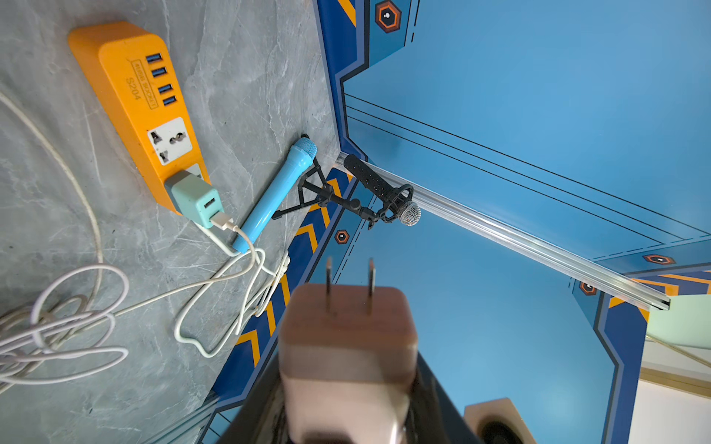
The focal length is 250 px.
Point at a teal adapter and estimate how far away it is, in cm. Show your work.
Position in the image: (193, 195)
Opposite edges: (181, 213), (204, 181)
Apparent size = √((204 - 181)² + (213 - 181)²) = 39 px
Physical size ≈ 4.0 cm
Depth = focal length · physical size / apparent size = 250 · 4.0 / 39 = 25.6 cm
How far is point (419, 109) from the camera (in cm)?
51.9
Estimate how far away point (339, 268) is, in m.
0.750
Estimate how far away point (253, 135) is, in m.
0.378
